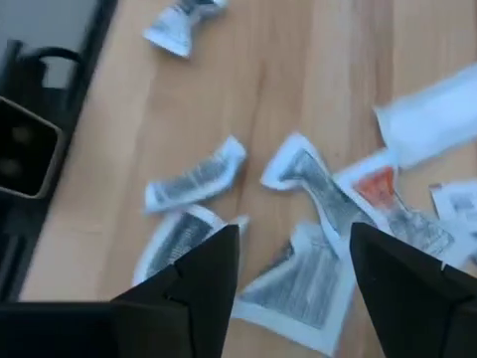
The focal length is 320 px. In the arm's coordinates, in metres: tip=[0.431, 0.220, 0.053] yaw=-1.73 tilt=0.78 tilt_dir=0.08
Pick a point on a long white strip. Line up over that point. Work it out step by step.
Long white strip: at (434, 119)
Going straight down, the gripper lands at: (307, 254)
Gap right in the image ≈ 0.065 m
Gap up in the image ≈ 0.063 m
Image right, in the arm's axes = (cos(yaw), sin(yaw)) = (cos(-1.73), sin(-1.73)) = (-0.159, -0.987)
Image up, in the arm's axes = (-sin(yaw), cos(yaw)) = (0.987, -0.159)
Move = gap right × image right + gap up × image up = 0.065 × (-0.159, -0.987) + 0.063 × (0.987, -0.159) = (0.052, -0.074) m
Target = tip + move = (0.431, 0.220) + (0.052, -0.074) = (0.483, 0.146) m
Length of the move = √(0.052² + (-0.074)²) = 0.090 m
Lined up before the move (within 0.02 m)? 0.090 ≥ 0.02, so no
